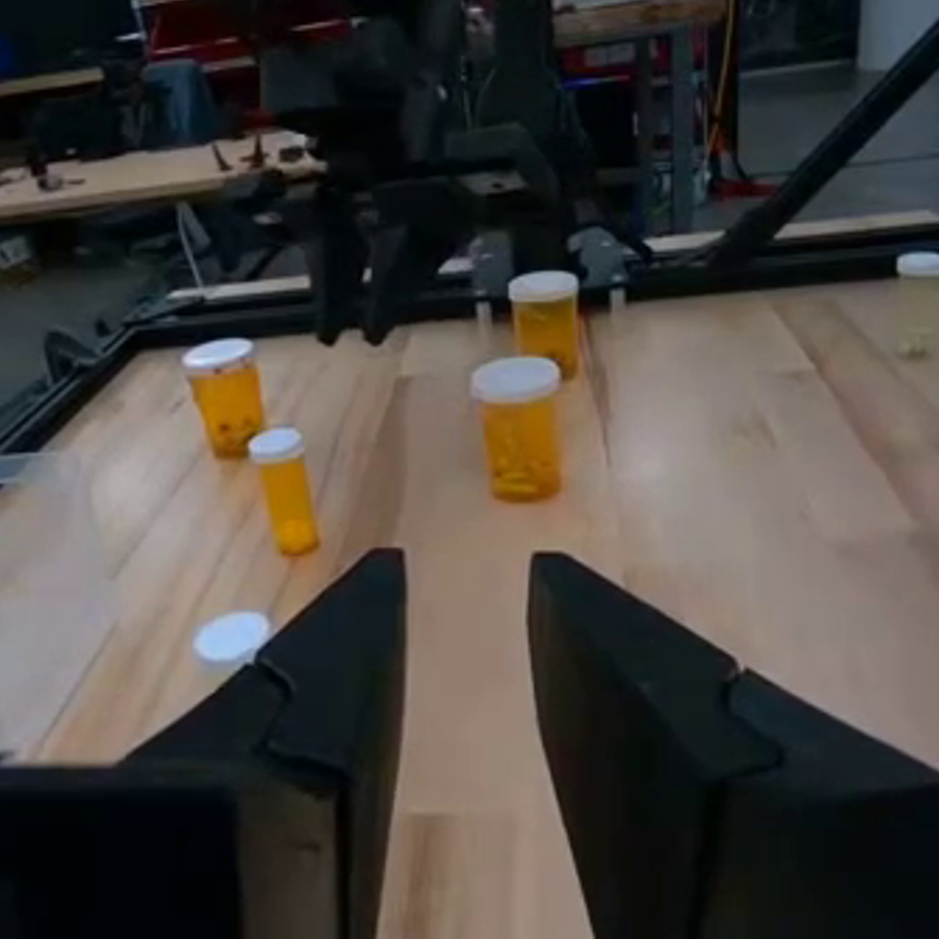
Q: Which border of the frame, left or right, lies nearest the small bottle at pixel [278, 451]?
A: left
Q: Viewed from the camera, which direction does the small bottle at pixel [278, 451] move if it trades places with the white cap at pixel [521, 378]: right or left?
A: right
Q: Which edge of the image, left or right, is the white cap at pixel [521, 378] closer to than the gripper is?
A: right
